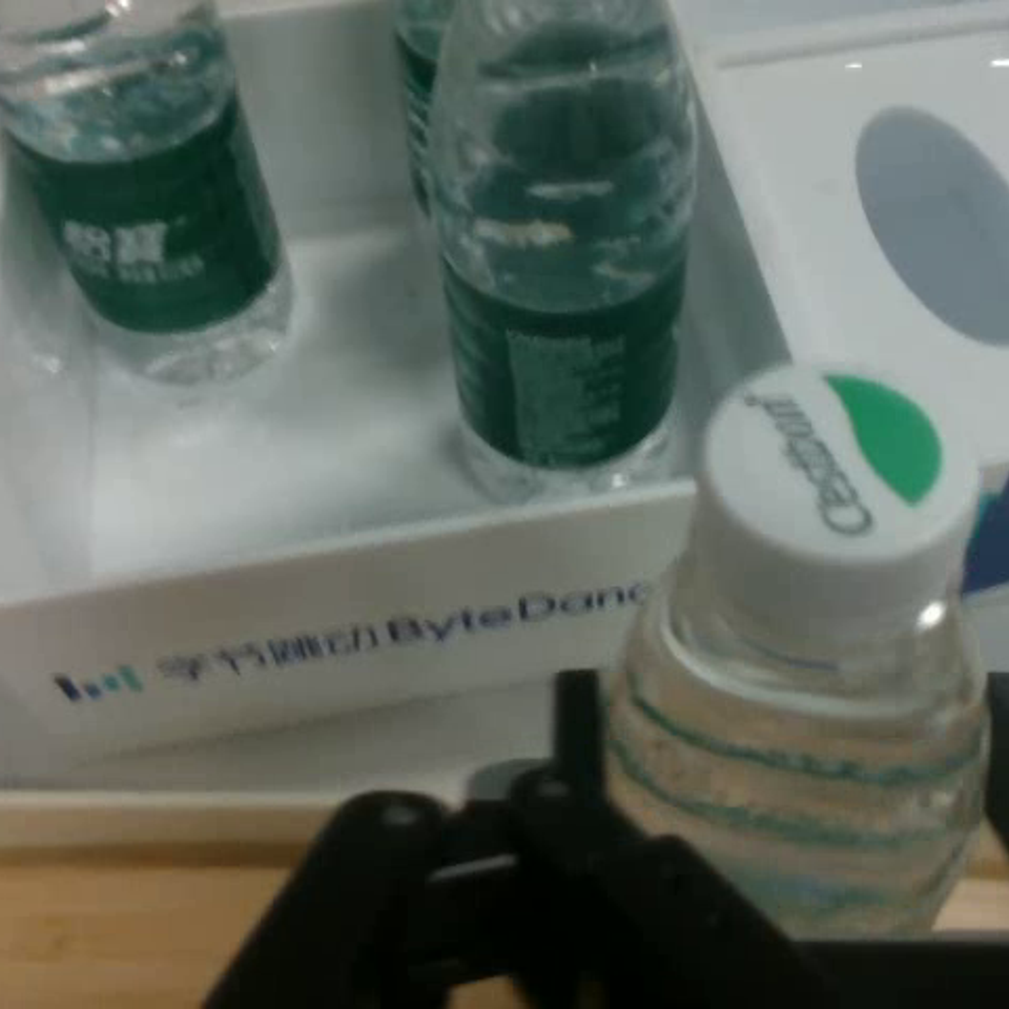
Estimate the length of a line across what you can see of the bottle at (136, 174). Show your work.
True size ≈ 5.7 cm
Opposite edges: (41, 206), (249, 137)
Size in the image = √((249 − 41)² + (206 − 137)²) = 219 px
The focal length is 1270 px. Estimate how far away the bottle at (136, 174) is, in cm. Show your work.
Depth = focal length × true size ÷ size in the image = 1270 × 5.7 ÷ 219 = 33.1 cm
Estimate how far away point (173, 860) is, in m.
0.310
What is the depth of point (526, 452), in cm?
33.7
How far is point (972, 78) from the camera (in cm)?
36.7
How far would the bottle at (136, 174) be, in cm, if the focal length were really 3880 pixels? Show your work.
Depth = focal length × true size ÷ size in the image = 3880 × 5.7 ÷ 219 = 101.0 cm
